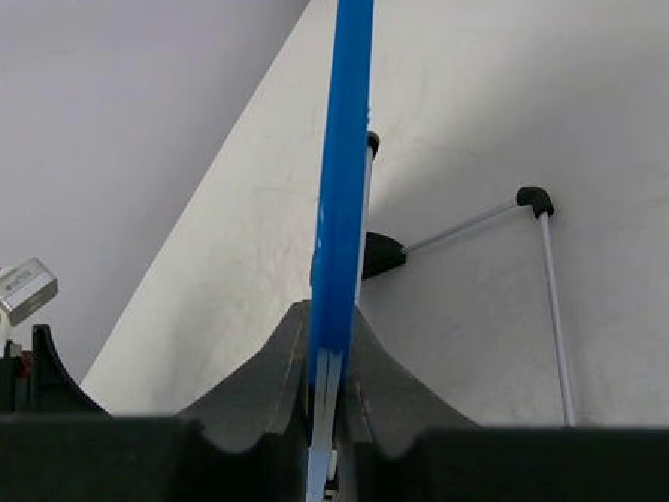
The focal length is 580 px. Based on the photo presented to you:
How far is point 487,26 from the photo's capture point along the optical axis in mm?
445

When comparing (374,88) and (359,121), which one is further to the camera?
(374,88)

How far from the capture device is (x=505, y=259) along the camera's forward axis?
0.33 m

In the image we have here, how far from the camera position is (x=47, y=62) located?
0.64 m

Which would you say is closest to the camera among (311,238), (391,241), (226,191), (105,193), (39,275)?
(391,241)

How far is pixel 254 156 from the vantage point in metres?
0.64

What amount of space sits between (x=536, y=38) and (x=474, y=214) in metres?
0.14

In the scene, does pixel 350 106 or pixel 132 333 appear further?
pixel 132 333

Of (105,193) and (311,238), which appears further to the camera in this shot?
(105,193)

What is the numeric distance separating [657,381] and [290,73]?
0.53 metres

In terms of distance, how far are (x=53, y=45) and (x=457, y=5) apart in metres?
0.45

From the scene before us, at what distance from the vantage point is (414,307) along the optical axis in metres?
0.37

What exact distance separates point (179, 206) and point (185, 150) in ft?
0.24

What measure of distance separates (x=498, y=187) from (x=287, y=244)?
205 mm

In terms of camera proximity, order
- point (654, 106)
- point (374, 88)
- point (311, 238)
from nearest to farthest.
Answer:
point (654, 106)
point (311, 238)
point (374, 88)

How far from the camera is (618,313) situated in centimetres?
27.3

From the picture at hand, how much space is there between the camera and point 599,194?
30.9cm

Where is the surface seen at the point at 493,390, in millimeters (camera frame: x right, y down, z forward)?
(82, 72, 301)

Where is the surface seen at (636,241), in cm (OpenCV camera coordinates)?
(14.6, -0.5, 28.3)

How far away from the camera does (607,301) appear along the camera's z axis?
28.0cm

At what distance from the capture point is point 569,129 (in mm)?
344

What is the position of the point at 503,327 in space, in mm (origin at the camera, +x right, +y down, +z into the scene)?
(91, 41, 314)

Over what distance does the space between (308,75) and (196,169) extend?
0.22 meters
